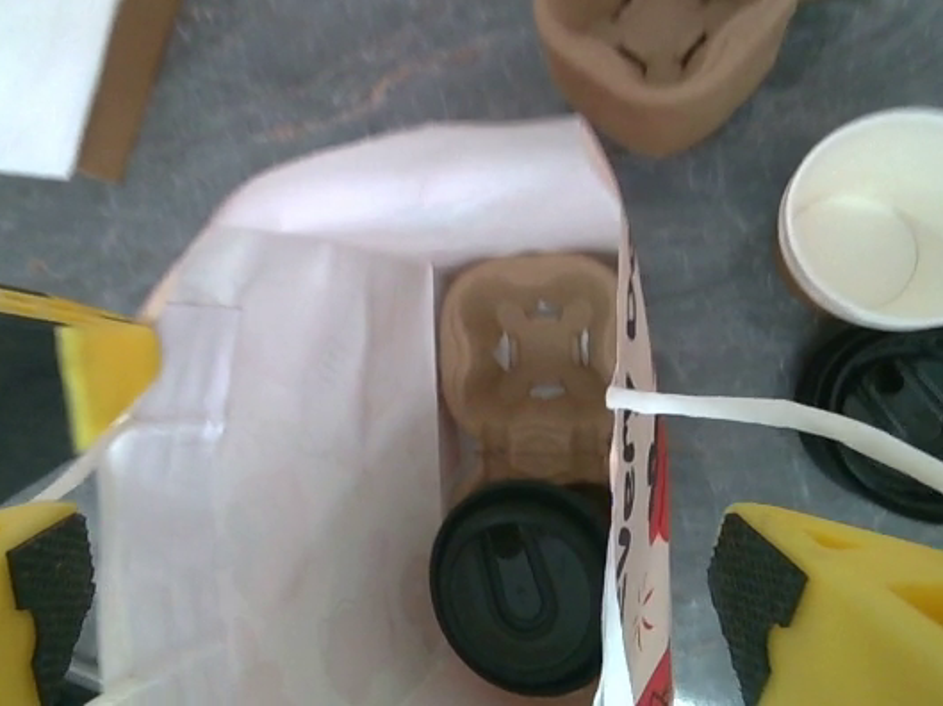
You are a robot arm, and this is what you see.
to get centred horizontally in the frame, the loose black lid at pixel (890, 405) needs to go left.
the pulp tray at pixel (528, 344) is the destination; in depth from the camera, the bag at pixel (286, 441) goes farther
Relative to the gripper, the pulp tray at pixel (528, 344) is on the right.
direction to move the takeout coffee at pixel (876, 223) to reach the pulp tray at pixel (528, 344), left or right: left
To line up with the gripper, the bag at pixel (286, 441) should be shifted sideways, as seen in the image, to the right.
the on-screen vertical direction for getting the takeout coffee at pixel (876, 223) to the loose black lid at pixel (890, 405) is down
